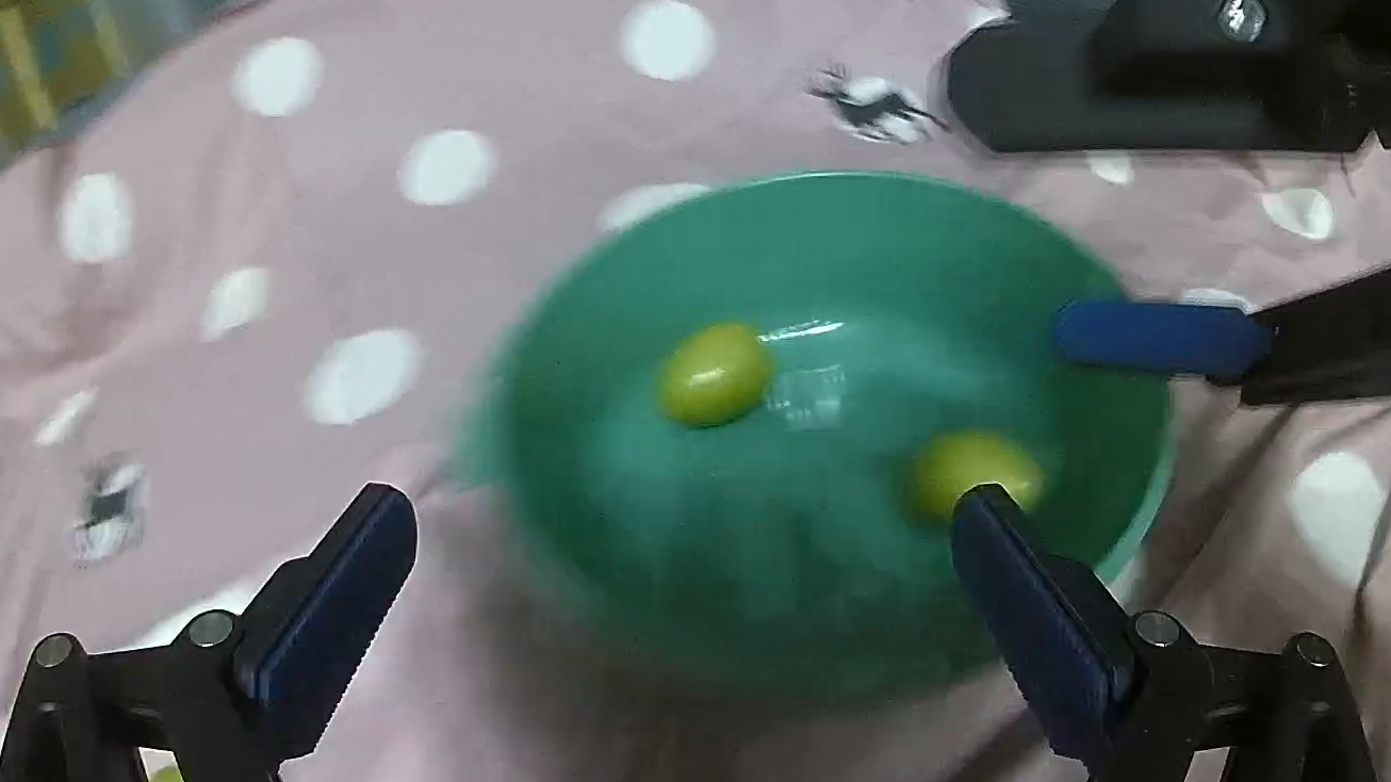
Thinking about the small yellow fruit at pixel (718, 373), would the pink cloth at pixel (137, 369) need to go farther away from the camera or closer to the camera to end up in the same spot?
closer

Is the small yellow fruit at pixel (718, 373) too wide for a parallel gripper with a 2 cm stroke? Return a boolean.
true

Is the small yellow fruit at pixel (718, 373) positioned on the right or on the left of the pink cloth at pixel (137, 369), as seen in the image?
right

